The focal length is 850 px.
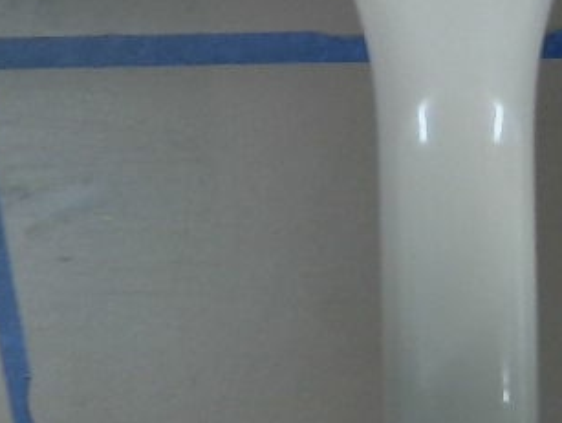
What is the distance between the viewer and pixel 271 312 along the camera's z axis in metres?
0.308

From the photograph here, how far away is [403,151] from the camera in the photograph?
0.125 meters

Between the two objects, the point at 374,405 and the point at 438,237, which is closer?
the point at 438,237

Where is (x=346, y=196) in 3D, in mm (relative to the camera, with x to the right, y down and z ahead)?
(22, -5, 289)

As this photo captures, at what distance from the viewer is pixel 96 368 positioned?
0.325 meters

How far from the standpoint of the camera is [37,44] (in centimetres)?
28.4

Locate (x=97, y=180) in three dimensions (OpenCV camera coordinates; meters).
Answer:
(-0.061, -0.010, 0.298)

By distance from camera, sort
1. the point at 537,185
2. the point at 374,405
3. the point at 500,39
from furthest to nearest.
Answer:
the point at 374,405, the point at 537,185, the point at 500,39

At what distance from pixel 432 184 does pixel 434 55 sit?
0.019m

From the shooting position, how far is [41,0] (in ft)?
0.915

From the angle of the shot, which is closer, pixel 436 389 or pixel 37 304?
pixel 436 389

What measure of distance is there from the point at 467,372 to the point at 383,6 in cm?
5.5

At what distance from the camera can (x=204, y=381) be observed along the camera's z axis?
321 millimetres

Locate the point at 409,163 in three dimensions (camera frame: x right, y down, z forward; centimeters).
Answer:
(1.9, -0.7, 12.4)

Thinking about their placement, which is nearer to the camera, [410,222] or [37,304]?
[410,222]

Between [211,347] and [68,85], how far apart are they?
0.104 metres

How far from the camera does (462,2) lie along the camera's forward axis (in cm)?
12.0

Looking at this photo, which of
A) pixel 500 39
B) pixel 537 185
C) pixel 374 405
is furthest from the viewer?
pixel 374 405

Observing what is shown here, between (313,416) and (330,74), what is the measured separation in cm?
13.1

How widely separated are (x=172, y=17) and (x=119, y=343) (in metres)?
0.121

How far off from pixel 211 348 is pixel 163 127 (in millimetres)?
84

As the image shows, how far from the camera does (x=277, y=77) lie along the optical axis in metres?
0.278

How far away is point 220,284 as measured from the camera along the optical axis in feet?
1.005
